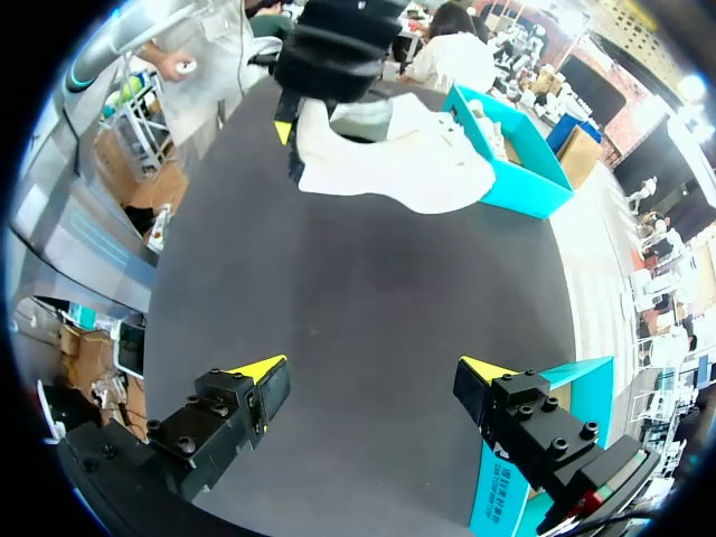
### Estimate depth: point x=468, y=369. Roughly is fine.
10 centimeters

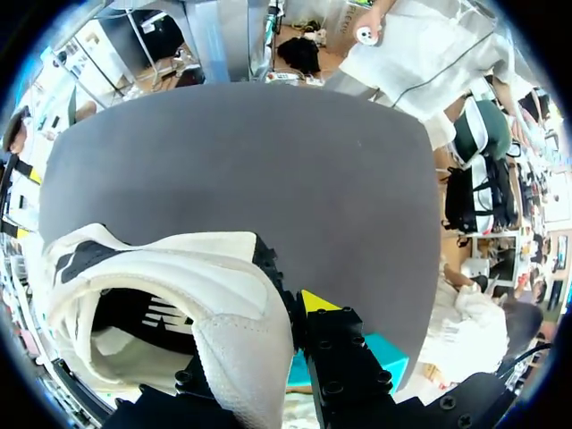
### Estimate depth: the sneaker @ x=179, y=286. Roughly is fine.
7 centimeters

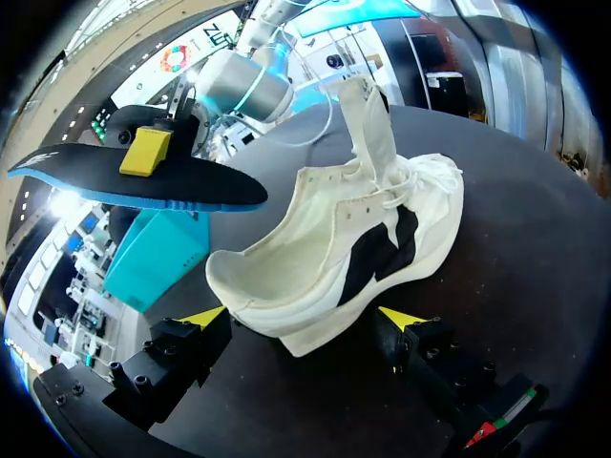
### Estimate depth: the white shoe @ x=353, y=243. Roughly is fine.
13 centimeters

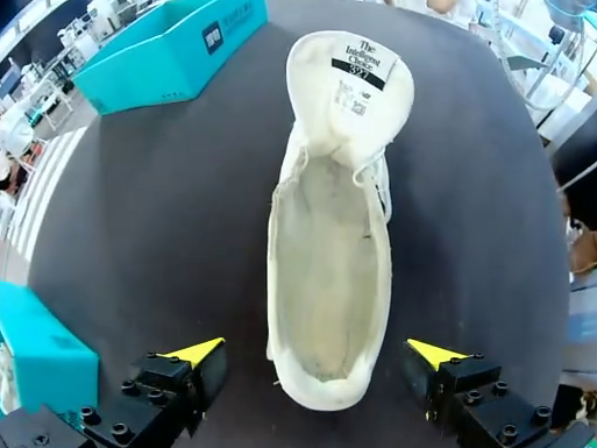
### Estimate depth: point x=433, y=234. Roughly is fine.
24 centimeters

